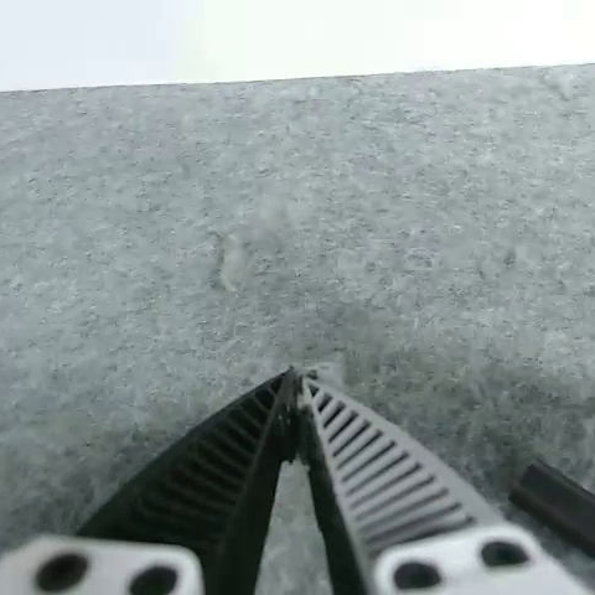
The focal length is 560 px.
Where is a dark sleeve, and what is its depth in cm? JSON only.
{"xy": [565, 507], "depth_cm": 18.0}
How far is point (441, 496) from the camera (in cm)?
8.8
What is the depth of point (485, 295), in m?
0.260
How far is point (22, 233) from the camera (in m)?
0.318
